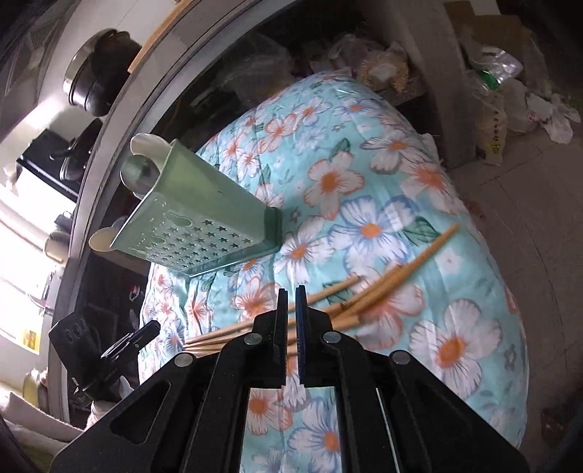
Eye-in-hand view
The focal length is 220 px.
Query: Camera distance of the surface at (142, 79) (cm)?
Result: Approximately 28.2 cm.
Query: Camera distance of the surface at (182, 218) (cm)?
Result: Approximately 18.4 cm.
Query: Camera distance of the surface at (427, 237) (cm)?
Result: Approximately 14.1 cm.
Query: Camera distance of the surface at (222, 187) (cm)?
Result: Approximately 19.8 cm.
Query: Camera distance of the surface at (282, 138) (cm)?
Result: Approximately 29.6 cm.
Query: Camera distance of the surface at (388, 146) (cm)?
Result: Approximately 19.3 cm.
